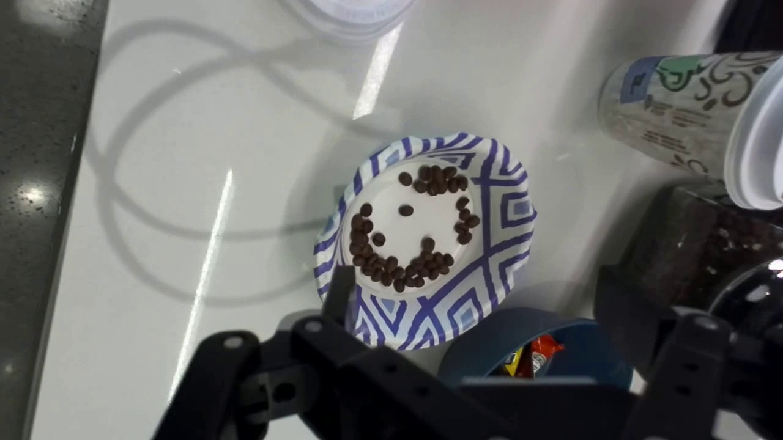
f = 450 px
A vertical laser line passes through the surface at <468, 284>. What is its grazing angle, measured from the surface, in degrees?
21 degrees
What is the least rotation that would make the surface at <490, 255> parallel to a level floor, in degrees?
71 degrees
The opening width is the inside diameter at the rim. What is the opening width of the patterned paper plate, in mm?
135 mm
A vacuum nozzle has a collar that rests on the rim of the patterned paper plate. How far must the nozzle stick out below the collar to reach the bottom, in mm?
39 mm
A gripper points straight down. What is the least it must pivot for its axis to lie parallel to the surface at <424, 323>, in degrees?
23 degrees
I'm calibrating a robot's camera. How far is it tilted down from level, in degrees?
58 degrees
